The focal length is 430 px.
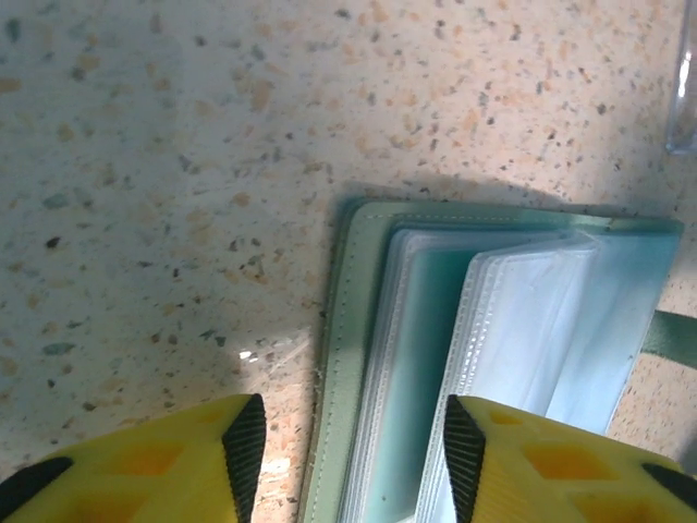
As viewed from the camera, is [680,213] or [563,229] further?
[680,213]

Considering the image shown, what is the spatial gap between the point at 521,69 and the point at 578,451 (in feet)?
0.298

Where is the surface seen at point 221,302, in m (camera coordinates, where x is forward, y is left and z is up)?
(0.089, 0.027, -0.009)

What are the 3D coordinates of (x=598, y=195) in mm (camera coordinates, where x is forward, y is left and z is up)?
(144, -86, 22)

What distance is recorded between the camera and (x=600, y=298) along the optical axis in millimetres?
148

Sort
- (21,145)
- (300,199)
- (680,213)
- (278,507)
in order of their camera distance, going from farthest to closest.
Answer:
(680,213), (278,507), (300,199), (21,145)

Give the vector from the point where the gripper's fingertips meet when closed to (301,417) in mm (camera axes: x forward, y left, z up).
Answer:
(18, 14, -7)

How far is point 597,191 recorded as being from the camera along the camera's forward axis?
0.143m

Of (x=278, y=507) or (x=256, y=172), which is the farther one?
(x=278, y=507)

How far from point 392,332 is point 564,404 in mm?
96

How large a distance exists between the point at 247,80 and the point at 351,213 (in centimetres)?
3.5

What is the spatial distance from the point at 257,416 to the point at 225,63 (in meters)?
0.071

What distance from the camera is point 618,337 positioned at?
16.5 centimetres

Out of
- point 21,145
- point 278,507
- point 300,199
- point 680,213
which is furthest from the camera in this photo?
point 680,213

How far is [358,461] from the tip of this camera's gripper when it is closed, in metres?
0.027

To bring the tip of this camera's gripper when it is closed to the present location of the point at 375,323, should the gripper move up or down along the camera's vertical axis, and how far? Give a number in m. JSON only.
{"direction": "up", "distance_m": 0.019}

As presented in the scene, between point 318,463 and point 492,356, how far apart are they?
5.4 centimetres

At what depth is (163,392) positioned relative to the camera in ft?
0.294

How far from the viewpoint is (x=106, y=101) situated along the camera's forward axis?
0.068 metres

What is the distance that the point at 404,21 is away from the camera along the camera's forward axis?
89mm

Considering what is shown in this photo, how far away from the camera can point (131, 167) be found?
0.073m

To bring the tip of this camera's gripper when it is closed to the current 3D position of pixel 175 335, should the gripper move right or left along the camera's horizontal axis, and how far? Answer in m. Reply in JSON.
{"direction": "left", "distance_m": 0.037}

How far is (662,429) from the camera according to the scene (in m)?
0.259

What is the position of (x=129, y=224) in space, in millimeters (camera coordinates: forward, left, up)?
(76, 39, 6)

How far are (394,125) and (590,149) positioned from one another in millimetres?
77

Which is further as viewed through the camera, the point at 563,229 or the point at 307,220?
the point at 563,229

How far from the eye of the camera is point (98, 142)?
0.228 feet
